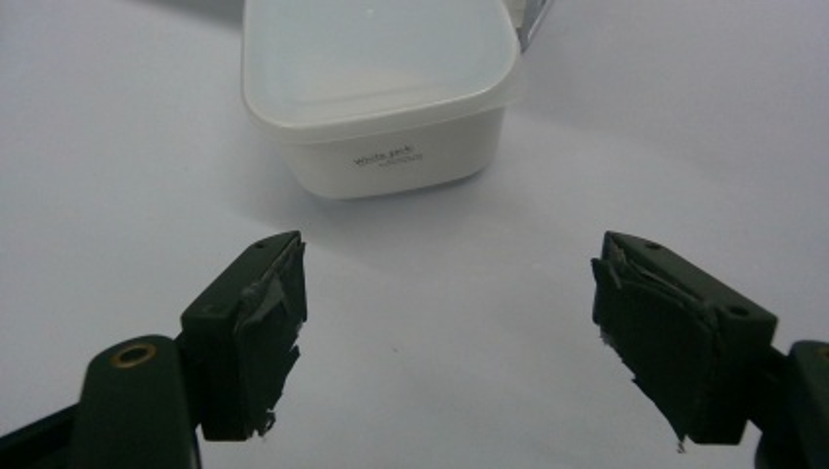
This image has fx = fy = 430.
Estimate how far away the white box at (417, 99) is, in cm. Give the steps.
Real size ≈ 10.5 cm
Opposite edges: (243, 99), (515, 99)
Size in the image = 515 - 243 = 272 px
Distance = focal length · real size / size in the image = 430 · 10.5 / 272 = 16.6 cm
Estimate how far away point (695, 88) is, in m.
0.23
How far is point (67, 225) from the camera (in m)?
0.22
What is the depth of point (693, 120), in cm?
21.8
